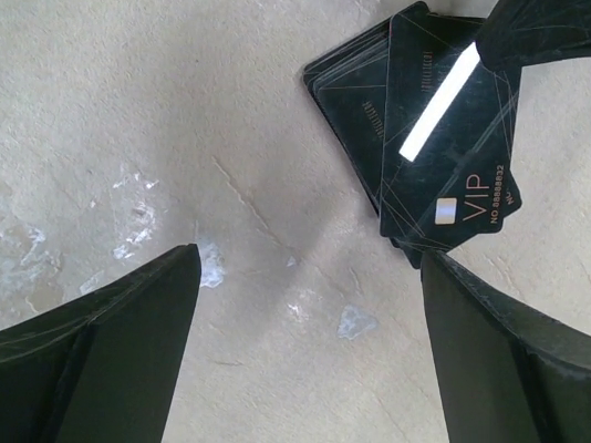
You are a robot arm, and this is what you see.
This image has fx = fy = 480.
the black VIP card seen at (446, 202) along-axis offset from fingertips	41mm
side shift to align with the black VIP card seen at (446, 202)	right: 53mm
